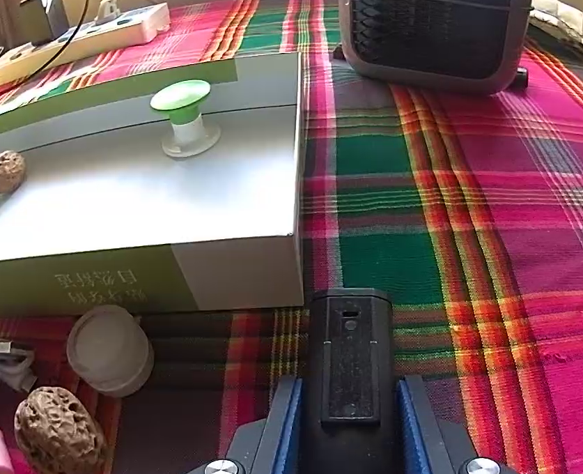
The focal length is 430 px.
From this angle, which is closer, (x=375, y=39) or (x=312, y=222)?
(x=312, y=222)

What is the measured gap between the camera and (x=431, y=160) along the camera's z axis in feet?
0.662

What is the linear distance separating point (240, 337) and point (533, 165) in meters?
0.169

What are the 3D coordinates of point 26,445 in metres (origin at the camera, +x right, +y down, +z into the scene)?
(-0.081, 0.057, 0.098)

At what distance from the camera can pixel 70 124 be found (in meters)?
0.252

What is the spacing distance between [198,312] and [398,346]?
71mm

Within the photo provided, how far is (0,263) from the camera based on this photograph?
13.2cm

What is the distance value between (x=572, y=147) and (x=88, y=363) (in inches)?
10.24

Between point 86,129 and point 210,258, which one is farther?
point 86,129

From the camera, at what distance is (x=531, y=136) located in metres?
0.215

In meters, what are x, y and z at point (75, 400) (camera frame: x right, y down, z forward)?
(-0.068, 0.047, 0.113)

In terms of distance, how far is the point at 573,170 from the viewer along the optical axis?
19.1 centimetres

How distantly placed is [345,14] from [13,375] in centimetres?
25.8

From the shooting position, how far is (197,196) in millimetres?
197

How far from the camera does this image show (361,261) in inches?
6.33

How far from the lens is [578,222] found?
16.4cm

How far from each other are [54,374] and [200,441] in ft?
0.218

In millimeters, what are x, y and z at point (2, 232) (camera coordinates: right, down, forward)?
(-164, -7, 203)

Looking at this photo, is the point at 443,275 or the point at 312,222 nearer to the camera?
the point at 443,275

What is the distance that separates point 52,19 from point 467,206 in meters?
0.499

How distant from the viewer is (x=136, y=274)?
0.135m

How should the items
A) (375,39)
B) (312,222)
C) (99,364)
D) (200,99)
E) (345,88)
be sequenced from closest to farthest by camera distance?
1. (99,364)
2. (312,222)
3. (200,99)
4. (375,39)
5. (345,88)

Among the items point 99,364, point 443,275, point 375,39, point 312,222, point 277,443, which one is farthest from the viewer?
point 375,39
